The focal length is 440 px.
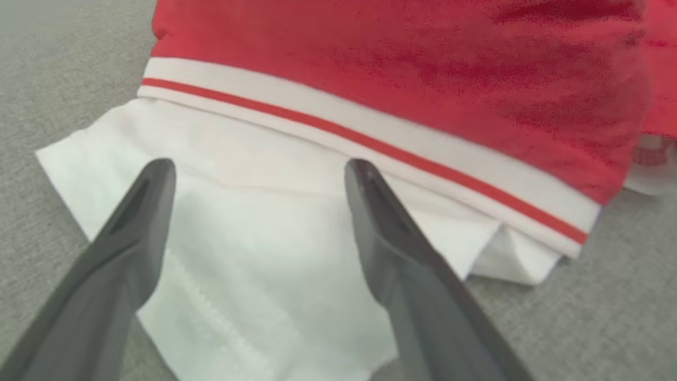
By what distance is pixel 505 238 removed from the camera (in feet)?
0.428

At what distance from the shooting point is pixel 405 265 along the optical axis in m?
0.080

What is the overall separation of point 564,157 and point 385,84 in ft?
0.169

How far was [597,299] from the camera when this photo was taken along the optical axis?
136mm

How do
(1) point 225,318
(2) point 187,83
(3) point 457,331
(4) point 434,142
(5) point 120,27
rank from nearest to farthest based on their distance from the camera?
(3) point 457,331
(1) point 225,318
(4) point 434,142
(2) point 187,83
(5) point 120,27

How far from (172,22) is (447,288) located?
0.145m

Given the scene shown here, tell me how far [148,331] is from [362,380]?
5.5cm

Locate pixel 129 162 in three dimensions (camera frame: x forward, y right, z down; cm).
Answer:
(13.6, -6.8, -0.9)

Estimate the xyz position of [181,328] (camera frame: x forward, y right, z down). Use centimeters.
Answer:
(11.3, -4.1, 3.6)

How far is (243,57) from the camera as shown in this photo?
14.8cm

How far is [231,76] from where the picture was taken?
152 millimetres

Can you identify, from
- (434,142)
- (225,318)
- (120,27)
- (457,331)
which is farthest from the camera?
(120,27)

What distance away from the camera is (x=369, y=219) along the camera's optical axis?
0.090 meters

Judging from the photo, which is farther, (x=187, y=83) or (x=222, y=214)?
(x=187, y=83)

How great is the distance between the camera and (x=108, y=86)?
180 millimetres

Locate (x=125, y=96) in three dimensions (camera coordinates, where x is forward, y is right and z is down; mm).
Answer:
(175, -91, -40)

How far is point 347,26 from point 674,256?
121 mm

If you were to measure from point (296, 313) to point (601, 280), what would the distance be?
90mm

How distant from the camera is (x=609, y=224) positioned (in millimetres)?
153

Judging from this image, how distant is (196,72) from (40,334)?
0.116m

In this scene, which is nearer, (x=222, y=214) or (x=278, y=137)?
(x=222, y=214)

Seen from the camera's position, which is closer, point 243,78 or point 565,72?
point 565,72

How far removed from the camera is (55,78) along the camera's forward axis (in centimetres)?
18.5
